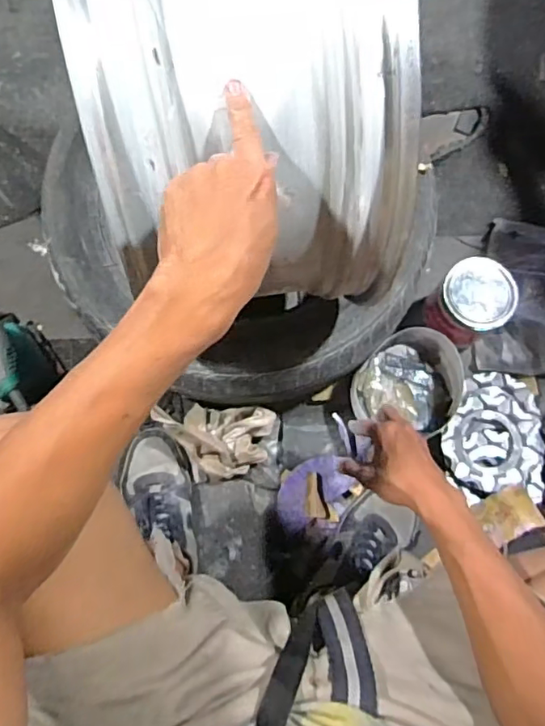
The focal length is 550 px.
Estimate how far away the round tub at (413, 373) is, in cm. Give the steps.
Edges: (351, 383), (464, 383)
Physical span ≈ 16.8 cm
Span in pixels = 464 − 351 = 113 px
Depth = focal length × physical span ÷ span in pixels = 550 × 16.8 ÷ 113 = 81.8 cm
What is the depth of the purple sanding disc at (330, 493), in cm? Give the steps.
Edges: (284, 526), (351, 477)
Physical span ≈ 12.4 cm
Span in pixels = √((351 − 284)² + (526 − 477)²) = 83 px
Depth = focal length × physical span ÷ span in pixels = 550 × 12.4 ÷ 83 = 82.2 cm
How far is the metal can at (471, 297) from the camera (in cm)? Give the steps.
Edges: (501, 264), (444, 335)
Physical span ≈ 13.7 cm
Span in pixels = √((501 − 444)² + (335 − 264)²) = 91 px
Depth = focal length × physical span ÷ span in pixels = 550 × 13.7 ÷ 91 = 82.8 cm
